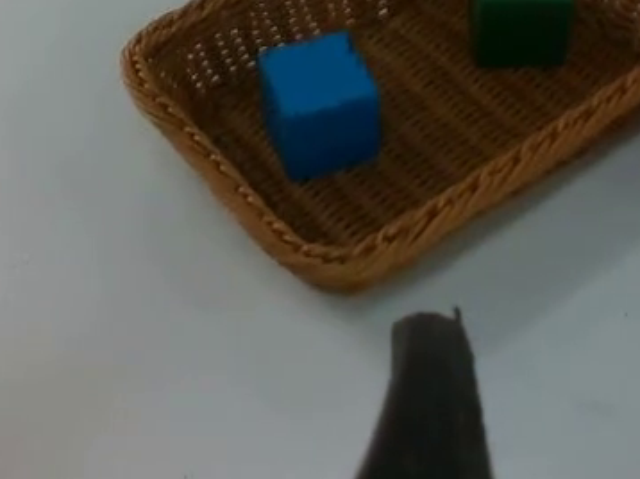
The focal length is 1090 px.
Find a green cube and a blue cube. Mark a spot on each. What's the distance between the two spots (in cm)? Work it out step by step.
Green cube: pixel (521, 9), depth ≈ 58.3 cm
Blue cube: pixel (319, 90), depth ≈ 54.2 cm
Difference in the image plane ≈ 11.7 cm
Depth difference = 58.3 - 54.2 = 4.1 cm
Straight-line distance = √(difference in the image plane² + depth difference²) = √(11.7² + 4.1²) = 12.4 cm
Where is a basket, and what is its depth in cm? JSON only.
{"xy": [474, 134], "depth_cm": 58.5}
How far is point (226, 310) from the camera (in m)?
0.528
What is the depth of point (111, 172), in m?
0.591
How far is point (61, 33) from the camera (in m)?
0.671
